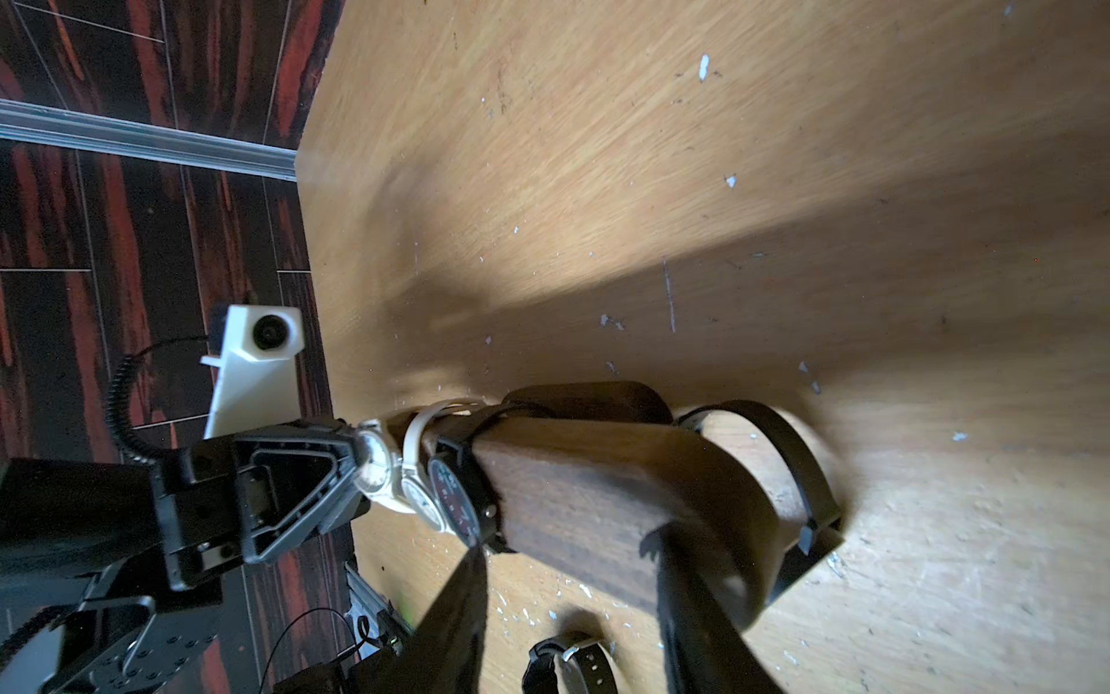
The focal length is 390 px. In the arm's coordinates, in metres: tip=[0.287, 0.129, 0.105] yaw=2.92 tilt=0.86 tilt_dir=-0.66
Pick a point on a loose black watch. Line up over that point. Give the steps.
Loose black watch: pixel (570, 666)
Where the gripper would land: (602, 540)
Offset right in the picture ≈ -0.082 m
Offset up in the picture ≈ -0.146 m
Picture right, in the arm's axes = (cos(yaw), sin(yaw)) = (cos(2.92), sin(2.92)) = (-0.976, 0.220)
Picture up, in the arm's axes = (-sin(yaw), cos(yaw)) = (-0.220, -0.976)
Move = offset right × picture right + offset up × picture up = -0.082 × (-0.976, 0.220) + (-0.146) × (-0.220, -0.976) = (0.112, 0.124) m
Target = tip + move = (0.287, 0.129) + (0.112, 0.124) = (0.399, 0.253) m
Distance to move = √(0.112² + 0.124²) = 0.167 m
Lined up to begin with (within 0.02 m)? 0.167 ≥ 0.02, so no
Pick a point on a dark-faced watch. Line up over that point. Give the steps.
Dark-faced watch: pixel (458, 505)
Where the gripper would land: (602, 540)
Offset right in the picture ≈ -0.065 m
Offset up in the picture ≈ -0.014 m, ignoring height (the point only appears above the landing spot because of the viewpoint)
Picture right, in the arm's axes = (cos(yaw), sin(yaw)) = (cos(2.92), sin(2.92)) = (-0.976, 0.220)
Picture up, in the arm's axes = (-sin(yaw), cos(yaw)) = (-0.220, -0.976)
Move = offset right × picture right + offset up × picture up = -0.065 × (-0.976, 0.220) + (-0.014) × (-0.220, -0.976) = (0.067, -0.001) m
Target = tip + move = (0.287, 0.129) + (0.067, -0.001) = (0.354, 0.128) m
Distance to move = √(0.067² + (-0.001)²) = 0.067 m
Lined up to begin with (within 0.02 m)? 0.067 ≥ 0.02, so no
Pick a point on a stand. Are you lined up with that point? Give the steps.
Stand: pixel (601, 492)
Where the gripper would land: (602, 540)
Offset right in the picture ≈ 0.001 m
Offset up in the picture ≈ 0.014 m
Picture right, in the arm's axes = (cos(yaw), sin(yaw)) = (cos(2.92), sin(2.92)) = (-0.976, 0.220)
Picture up, in the arm's axes = (-sin(yaw), cos(yaw)) = (-0.220, -0.976)
Move = offset right × picture right + offset up × picture up = 0.001 × (-0.976, 0.220) + 0.014 × (-0.220, -0.976) = (-0.004, -0.013) m
Target = tip + move = (0.287, 0.129) + (-0.004, -0.013) = (0.283, 0.116) m
Distance to move = √((-0.004)² + (-0.013)²) = 0.014 m
Lined up (within 0.02 m)? 0.014 < 0.02, so yes
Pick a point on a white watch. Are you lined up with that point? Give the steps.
White watch: pixel (375, 466)
Where the gripper would land: (602, 540)
Offset right in the picture ≈ -0.141 m
Offset up in the picture ≈ -0.023 m, ignoring height (the point only appears above the landing spot because of the viewpoint)
Picture right, in the arm's axes = (cos(yaw), sin(yaw)) = (cos(2.92), sin(2.92)) = (-0.976, 0.220)
Picture up, in the arm's axes = (-sin(yaw), cos(yaw)) = (-0.220, -0.976)
Move = offset right × picture right + offset up × picture up = -0.141 × (-0.976, 0.220) + (-0.023) × (-0.220, -0.976) = (0.143, -0.009) m
Target = tip + move = (0.287, 0.129) + (0.143, -0.009) = (0.430, 0.120) m
Distance to move = √(0.143² + (-0.009)²) = 0.143 m
Lined up (within 0.02 m)? 0.143 ≥ 0.02, so no
